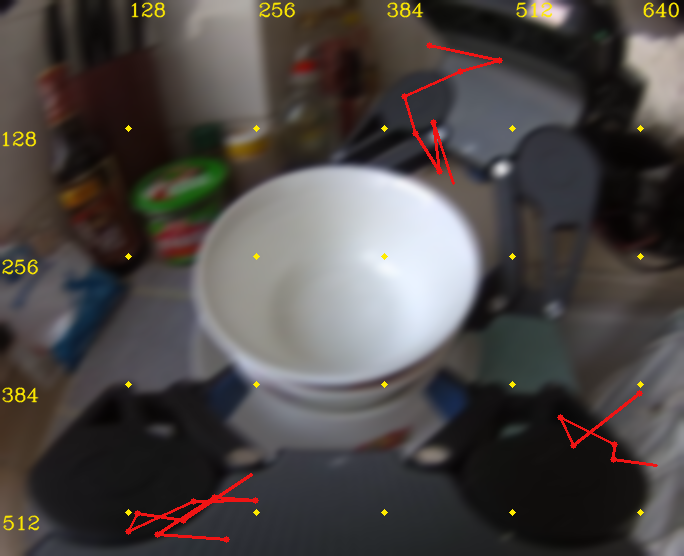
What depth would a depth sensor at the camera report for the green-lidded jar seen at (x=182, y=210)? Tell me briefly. Around 26.7 centimeters.
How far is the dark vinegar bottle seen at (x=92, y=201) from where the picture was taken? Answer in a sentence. It's roughly 23.4 centimeters from the lens.
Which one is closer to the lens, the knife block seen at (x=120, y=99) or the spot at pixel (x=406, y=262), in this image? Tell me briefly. The spot at pixel (x=406, y=262), I think.
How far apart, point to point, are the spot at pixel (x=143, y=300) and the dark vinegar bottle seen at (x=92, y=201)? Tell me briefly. Roughly 11.5 centimeters.
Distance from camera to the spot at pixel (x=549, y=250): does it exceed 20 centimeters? Nope
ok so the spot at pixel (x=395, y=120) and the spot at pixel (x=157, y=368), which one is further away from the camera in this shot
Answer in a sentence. The spot at pixel (x=157, y=368) sits farther back.
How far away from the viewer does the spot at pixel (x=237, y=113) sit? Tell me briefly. 33.6 centimeters from the camera.
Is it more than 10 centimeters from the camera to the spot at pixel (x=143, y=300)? Yep
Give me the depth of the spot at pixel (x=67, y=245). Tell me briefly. 23.7 centimeters or so.
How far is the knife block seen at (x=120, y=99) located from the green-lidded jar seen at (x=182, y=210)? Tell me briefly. Estimated: 16.3 centimeters.
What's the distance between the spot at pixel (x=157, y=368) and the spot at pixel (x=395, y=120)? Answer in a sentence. I'd say 24.8 centimeters.
